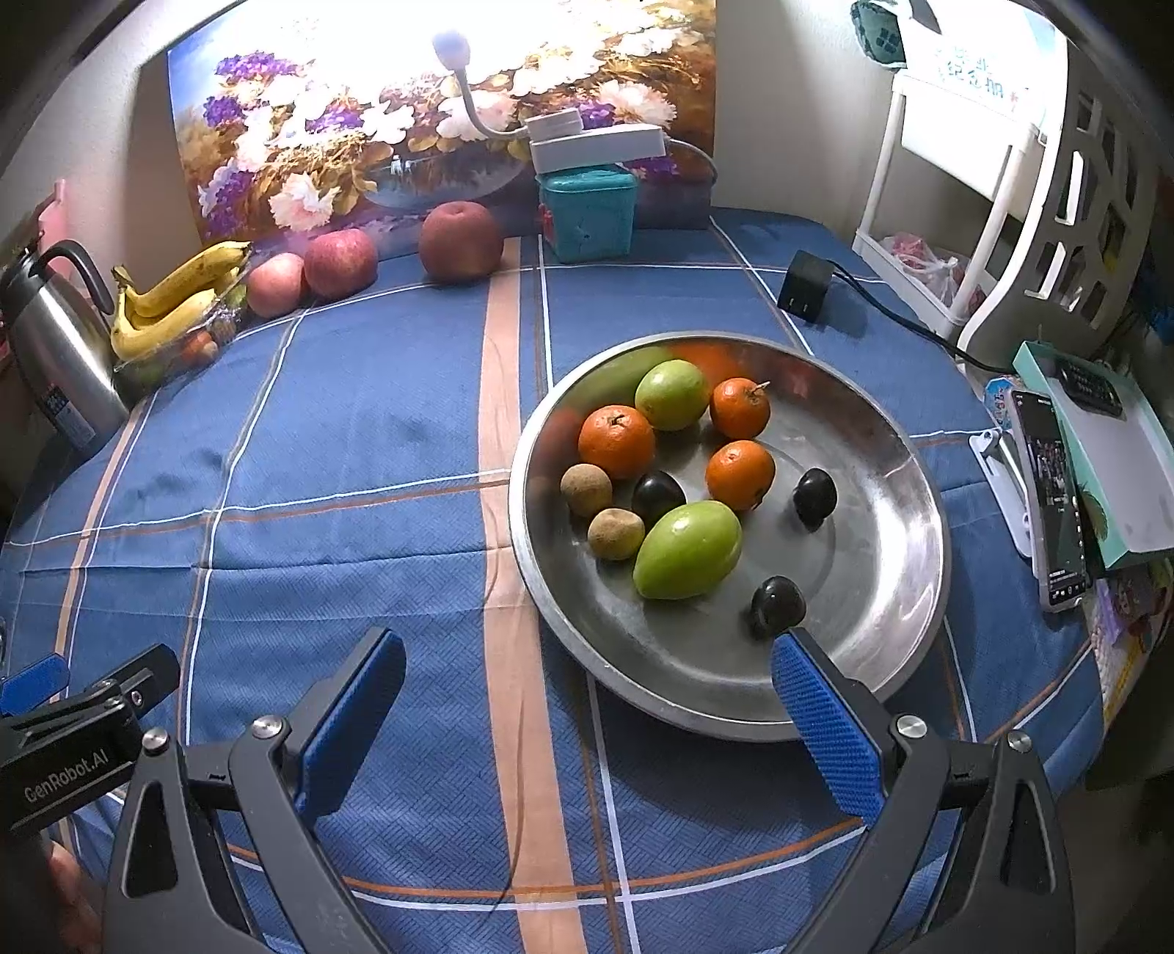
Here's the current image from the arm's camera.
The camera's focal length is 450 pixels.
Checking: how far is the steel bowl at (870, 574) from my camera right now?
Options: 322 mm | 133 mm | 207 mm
207 mm
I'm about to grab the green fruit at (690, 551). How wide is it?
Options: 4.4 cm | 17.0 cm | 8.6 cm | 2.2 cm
4.4 cm
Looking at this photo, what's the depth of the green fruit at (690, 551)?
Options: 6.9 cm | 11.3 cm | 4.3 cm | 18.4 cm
18.4 cm
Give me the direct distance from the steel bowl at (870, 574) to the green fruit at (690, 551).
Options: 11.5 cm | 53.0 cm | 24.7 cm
11.5 cm
